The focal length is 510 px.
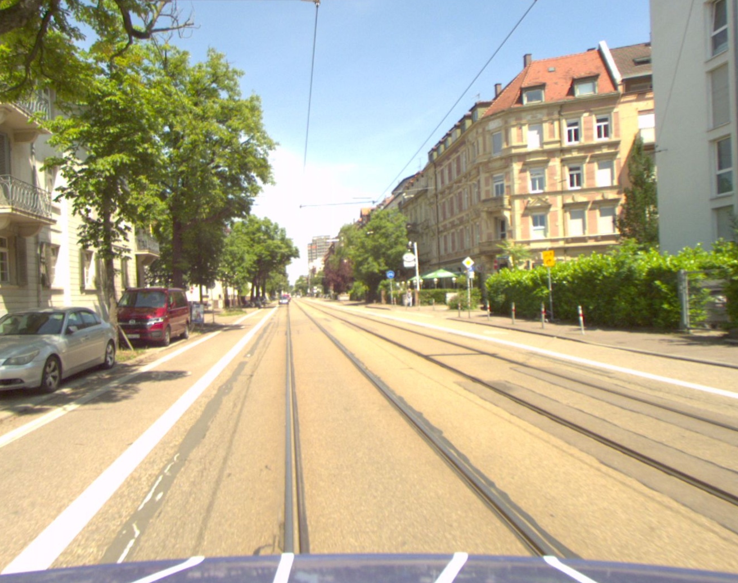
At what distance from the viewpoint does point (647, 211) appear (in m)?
37.2

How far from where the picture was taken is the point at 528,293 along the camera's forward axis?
24.6m

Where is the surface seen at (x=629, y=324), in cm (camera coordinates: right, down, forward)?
(799, 108, 1784)

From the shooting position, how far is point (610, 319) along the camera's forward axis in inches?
743

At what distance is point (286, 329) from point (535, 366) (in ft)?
46.0

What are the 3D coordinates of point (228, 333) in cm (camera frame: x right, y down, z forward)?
(-665, 194, 2279)

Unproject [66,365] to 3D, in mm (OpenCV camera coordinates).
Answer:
(-5587, 1367, 8597)

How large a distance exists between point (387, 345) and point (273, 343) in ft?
12.9

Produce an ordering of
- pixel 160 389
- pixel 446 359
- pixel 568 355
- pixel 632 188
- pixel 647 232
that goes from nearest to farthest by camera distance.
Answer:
1. pixel 160 389
2. pixel 446 359
3. pixel 568 355
4. pixel 647 232
5. pixel 632 188

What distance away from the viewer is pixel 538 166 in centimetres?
4315

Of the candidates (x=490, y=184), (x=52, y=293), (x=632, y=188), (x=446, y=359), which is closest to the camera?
(x=446, y=359)

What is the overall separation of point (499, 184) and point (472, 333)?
27.7m

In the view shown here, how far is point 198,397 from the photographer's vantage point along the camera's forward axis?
819 centimetres

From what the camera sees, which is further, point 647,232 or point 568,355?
point 647,232

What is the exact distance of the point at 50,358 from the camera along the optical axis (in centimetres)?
795

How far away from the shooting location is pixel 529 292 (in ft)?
80.4

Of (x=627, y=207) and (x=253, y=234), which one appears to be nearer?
(x=627, y=207)

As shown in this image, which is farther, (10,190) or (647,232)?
(647,232)

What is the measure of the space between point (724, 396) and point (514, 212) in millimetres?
36358

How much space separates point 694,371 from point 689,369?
0.42 meters

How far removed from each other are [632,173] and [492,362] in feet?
100

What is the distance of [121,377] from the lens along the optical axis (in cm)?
1060

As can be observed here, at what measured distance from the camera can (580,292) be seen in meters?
20.5
